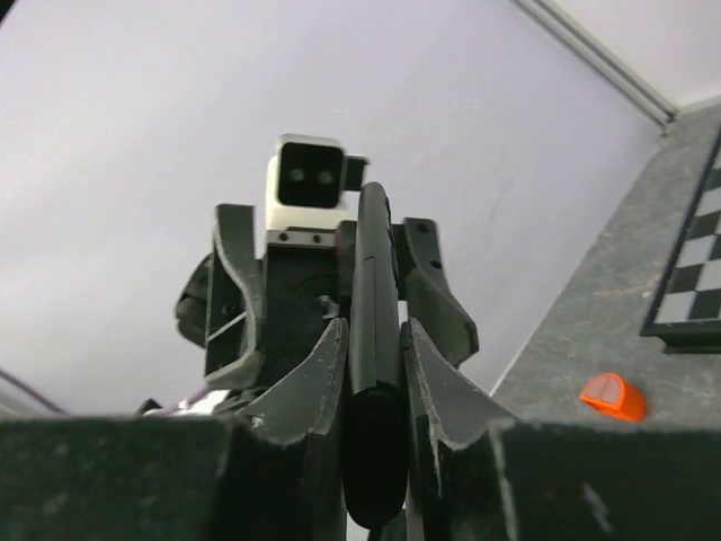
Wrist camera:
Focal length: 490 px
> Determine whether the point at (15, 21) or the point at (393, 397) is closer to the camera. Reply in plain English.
The point at (393, 397) sits closer.
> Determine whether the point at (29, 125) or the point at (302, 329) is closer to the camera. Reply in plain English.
The point at (302, 329) sits closer.
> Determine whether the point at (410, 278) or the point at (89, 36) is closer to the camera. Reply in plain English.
The point at (410, 278) sits closer.
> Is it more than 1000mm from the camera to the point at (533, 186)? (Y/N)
N
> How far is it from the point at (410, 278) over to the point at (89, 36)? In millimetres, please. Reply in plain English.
Around 729mm, point to point.
